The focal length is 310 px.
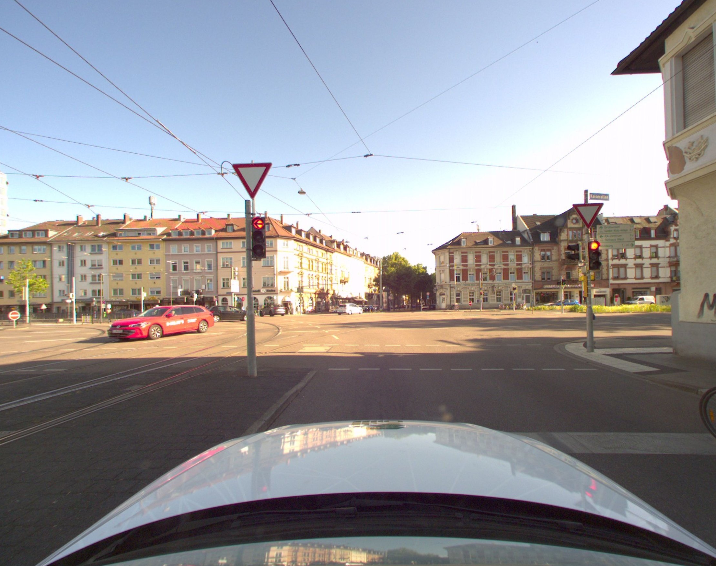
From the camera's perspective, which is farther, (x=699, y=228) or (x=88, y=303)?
(x=88, y=303)

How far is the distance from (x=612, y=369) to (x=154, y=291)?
227ft

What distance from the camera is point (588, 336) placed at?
12.0 meters

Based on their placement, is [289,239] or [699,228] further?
[289,239]

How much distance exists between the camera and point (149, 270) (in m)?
60.7

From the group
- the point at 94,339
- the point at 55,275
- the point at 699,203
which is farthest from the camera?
the point at 55,275

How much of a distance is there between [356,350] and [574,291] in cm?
6072

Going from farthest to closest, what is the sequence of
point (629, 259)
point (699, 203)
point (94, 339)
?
point (629, 259)
point (94, 339)
point (699, 203)

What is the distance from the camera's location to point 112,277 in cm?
6114

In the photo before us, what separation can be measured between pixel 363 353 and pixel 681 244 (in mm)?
8244

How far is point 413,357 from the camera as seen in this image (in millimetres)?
8364

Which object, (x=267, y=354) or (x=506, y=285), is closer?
(x=267, y=354)

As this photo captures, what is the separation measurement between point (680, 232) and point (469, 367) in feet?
19.7

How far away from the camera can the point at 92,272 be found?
61.3 metres

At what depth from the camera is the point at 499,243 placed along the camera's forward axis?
57120 millimetres

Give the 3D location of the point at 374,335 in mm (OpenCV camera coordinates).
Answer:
(758, 2288, 13595)

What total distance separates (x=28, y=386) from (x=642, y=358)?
13.0 meters

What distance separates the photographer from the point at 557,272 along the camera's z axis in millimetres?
55717

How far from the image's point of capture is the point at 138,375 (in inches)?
262

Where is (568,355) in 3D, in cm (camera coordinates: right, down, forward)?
(584, 197, 831)

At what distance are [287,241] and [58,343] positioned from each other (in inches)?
1870

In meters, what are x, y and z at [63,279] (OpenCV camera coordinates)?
(-54.76, -0.51, 61.54)

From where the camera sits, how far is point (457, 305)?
169ft
